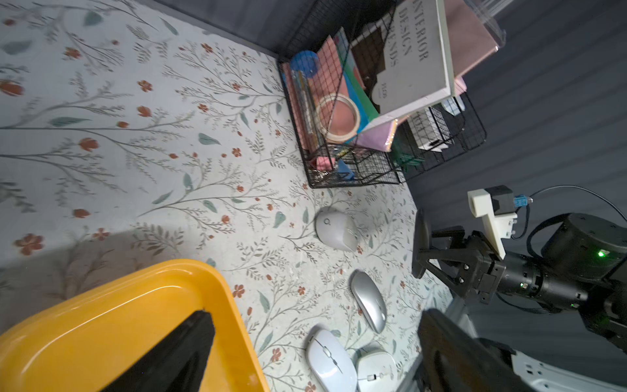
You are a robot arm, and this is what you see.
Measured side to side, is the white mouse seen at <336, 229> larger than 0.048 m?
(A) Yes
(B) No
(A)
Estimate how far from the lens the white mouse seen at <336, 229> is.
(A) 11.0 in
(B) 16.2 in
(B)
